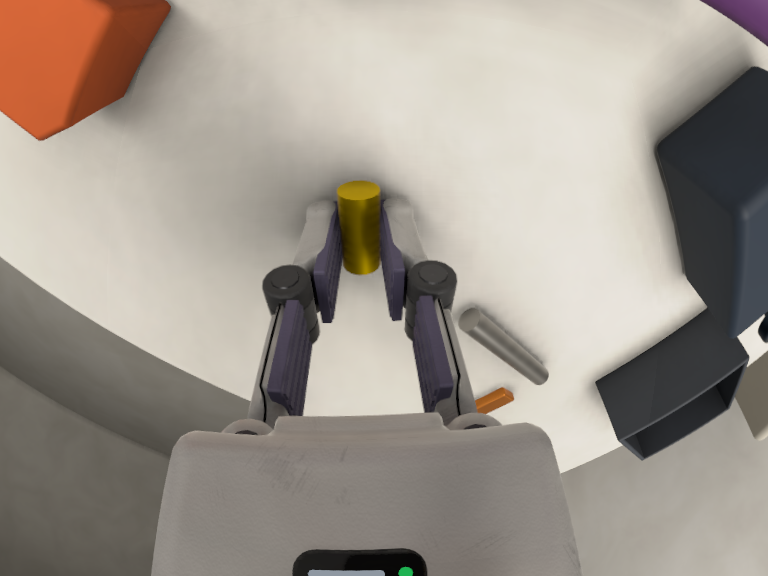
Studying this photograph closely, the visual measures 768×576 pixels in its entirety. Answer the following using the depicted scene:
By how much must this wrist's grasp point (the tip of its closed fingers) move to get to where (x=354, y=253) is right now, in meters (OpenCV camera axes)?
(-0.002, 0.003, 0.002)

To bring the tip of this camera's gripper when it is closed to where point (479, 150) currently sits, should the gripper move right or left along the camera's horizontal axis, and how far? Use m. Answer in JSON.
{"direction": "right", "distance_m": 0.046}

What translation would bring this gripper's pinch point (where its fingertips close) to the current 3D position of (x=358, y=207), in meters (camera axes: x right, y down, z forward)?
(0.000, -0.012, -0.013)

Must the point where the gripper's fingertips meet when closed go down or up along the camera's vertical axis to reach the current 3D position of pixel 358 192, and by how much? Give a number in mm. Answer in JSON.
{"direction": "up", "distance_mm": 18}

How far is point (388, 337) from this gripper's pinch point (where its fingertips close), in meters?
0.079

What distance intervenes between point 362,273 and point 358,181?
3.7 centimetres

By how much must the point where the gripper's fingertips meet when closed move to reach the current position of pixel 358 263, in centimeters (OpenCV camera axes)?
(-0.1, 0.7, 0.5)

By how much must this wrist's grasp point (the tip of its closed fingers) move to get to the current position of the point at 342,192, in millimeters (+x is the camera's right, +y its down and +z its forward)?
(-6, -18, -11)

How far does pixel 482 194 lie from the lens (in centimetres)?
13.8

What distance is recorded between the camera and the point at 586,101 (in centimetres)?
10.8

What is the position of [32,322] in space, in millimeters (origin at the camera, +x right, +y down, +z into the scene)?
(-2170, 213, 1394)

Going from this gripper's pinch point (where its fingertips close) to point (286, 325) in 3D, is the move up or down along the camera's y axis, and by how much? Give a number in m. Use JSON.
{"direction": "down", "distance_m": 0.026}

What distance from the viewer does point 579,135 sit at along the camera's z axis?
11.9 cm

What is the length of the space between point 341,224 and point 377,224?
14 mm

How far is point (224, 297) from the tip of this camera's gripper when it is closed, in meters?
0.085

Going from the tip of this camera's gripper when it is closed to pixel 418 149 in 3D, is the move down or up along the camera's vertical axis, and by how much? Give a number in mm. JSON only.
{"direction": "up", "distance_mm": 35}

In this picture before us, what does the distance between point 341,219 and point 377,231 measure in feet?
0.048

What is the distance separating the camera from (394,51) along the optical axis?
0.098 metres

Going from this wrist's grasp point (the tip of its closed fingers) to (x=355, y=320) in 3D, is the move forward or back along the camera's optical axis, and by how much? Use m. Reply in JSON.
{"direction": "forward", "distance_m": 0.052}

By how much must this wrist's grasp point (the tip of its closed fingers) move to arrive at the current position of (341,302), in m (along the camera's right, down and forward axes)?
(-0.012, 0.024, 0.042)
